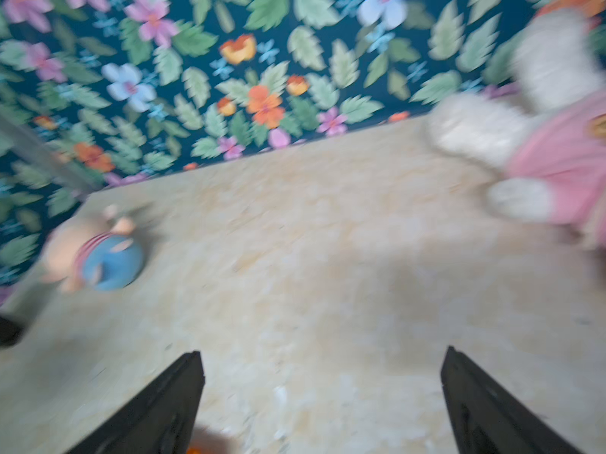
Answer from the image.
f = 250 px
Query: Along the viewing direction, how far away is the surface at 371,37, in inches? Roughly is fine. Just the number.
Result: 15
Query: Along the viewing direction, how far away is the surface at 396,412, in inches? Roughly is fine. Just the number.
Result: 9
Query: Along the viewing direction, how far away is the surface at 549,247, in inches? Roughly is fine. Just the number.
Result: 10
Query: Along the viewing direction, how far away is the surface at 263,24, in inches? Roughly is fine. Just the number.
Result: 15
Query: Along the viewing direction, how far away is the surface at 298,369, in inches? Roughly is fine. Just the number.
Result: 11
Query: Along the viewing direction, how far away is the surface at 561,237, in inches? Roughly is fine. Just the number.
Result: 10
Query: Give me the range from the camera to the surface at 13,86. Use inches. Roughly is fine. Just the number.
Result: 21
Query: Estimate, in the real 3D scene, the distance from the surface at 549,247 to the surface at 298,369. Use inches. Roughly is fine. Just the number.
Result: 11
